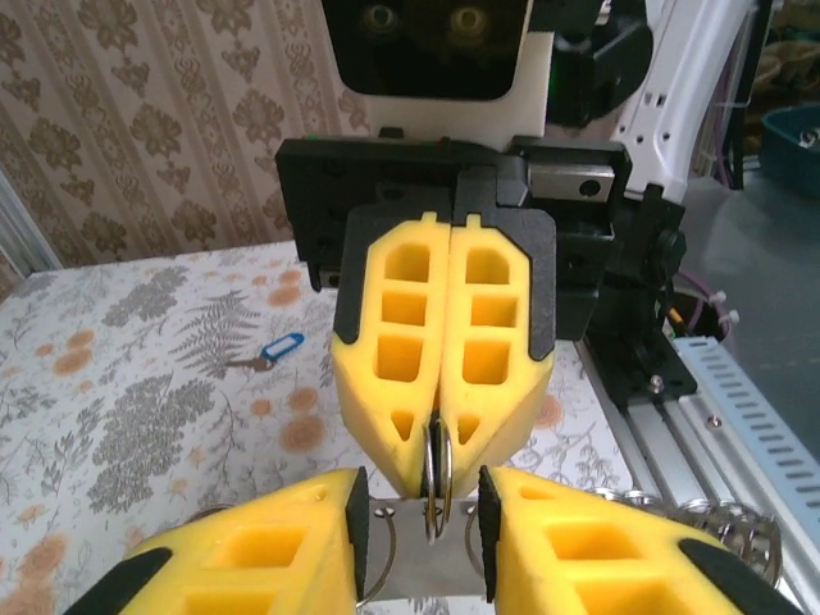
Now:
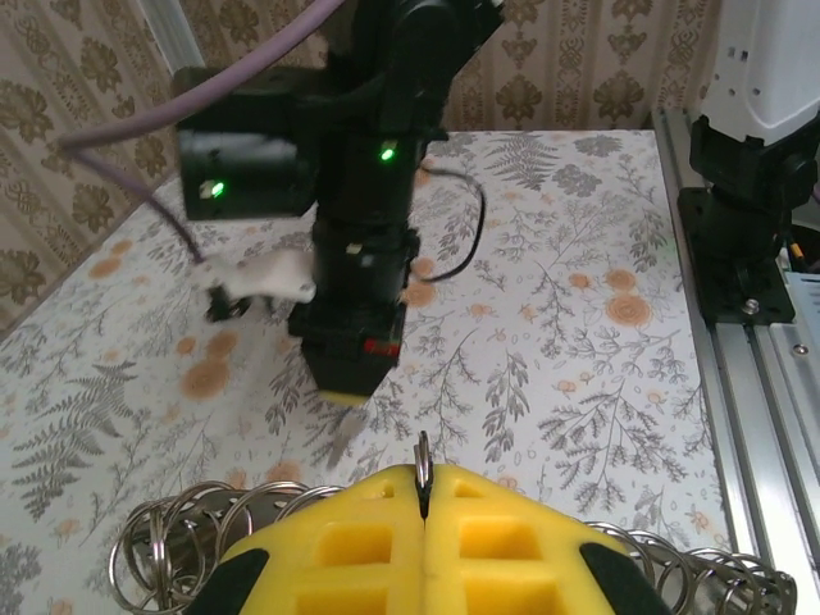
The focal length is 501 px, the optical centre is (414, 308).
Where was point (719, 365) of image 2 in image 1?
[644, 454]
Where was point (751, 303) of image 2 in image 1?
[655, 380]
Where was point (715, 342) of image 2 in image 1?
[633, 429]
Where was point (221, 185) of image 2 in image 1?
moved
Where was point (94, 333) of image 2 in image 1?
out of view
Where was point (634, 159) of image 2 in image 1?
hidden
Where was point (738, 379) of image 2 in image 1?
[668, 468]
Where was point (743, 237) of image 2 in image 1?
[630, 313]
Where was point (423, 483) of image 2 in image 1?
on the gripper
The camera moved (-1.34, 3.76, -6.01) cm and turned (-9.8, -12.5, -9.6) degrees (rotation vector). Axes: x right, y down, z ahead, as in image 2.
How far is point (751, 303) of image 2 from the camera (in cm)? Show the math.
Match in image 1: (655, 380)
Lens distortion: small
With the camera's turn undone = (655, 380) rotated by (9.8, 12.5, 9.6) degrees = (790, 352)
Shift in y = 352 − 303 = 49 px
Pixels from centre = 352 − 308 = 44 px
Depth = (focal length × move down − pixels from centre × move ahead) ÷ shift = (501 × 3.76 − 44 × (-6.01)) ÷ 49 = (1883.76 − (-264.44)) ÷ 49 = 2148.2 ÷ 49 = 43.8 cm
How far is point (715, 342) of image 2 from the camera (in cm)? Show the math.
Match in image 1: (633, 429)
Lens distortion: small
With the camera's turn undone = (633, 429) rotated by (9.8, 12.5, 9.6) degrees = (749, 398)
Shift in y = 398 − 342 = 56 px
Pixels from centre = 398 − 308 = 90 px
Depth = (focal length × move down − pixels from centre × move ahead) ÷ shift = (501 × 3.76 − 90 × (-6.01)) ÷ 56 = (1883.76 − (-540.9)) ÷ 56 = 2424.66 ÷ 56 = 43.3 cm
